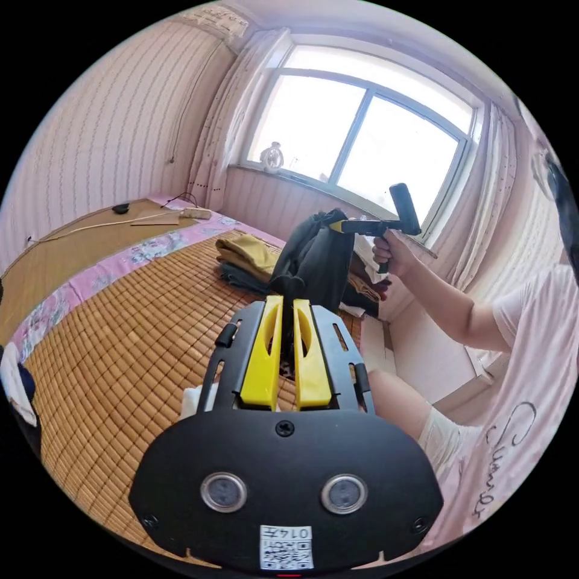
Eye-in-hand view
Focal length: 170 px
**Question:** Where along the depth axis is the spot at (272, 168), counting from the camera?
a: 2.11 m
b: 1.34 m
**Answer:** b

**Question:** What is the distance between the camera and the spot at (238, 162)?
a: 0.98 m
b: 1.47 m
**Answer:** b

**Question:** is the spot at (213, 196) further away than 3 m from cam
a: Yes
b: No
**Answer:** b

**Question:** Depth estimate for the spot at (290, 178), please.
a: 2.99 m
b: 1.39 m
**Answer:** b

